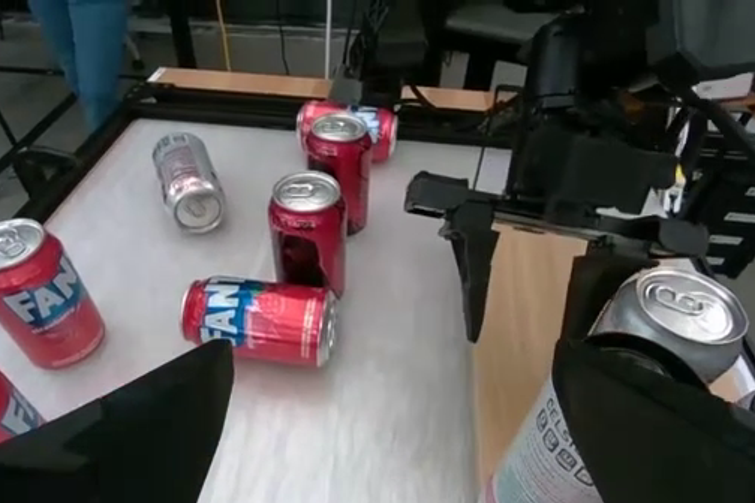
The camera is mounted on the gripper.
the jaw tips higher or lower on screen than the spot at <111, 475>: higher
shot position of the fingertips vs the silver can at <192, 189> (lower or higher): lower
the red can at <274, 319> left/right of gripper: left
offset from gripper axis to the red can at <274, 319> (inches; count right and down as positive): -3, 4
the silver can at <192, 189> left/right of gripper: left
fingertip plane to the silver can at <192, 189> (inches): 16
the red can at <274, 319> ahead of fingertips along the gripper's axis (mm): 248
